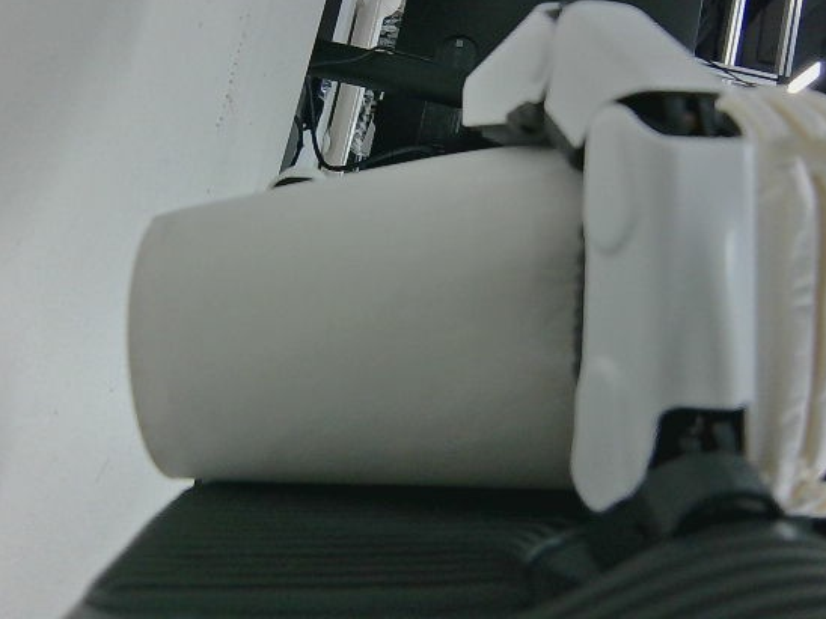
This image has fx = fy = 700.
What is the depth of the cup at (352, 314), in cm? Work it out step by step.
Actual size ≈ 7.5 cm
Endpoints: (129, 310), (573, 318)
Apparent size = √((573 − 129)² + (318 − 310)²) = 444 px
Depth = focal length × actual size ÷ apparent size = 700 × 7.5 ÷ 444 = 11.8 cm
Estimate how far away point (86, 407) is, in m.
0.290
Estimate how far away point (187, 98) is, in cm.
31.9
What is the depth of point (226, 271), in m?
0.117
